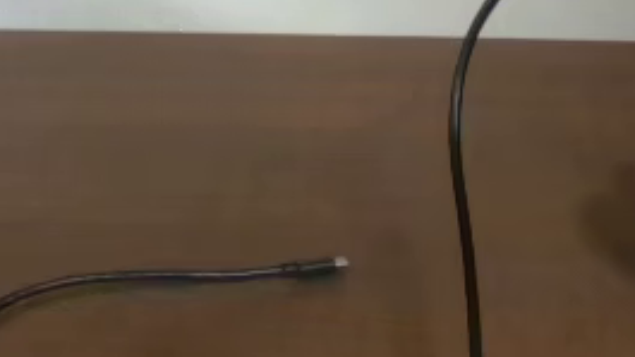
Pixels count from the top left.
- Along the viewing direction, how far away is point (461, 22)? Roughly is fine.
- approx. 61 cm
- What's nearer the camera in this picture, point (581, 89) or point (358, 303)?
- point (358, 303)
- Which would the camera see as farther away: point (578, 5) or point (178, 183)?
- point (578, 5)
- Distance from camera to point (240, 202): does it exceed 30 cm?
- yes
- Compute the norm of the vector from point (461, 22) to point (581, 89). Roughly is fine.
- approx. 12 cm
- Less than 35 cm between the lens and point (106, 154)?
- no
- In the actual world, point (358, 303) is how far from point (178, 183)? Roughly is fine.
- approx. 14 cm
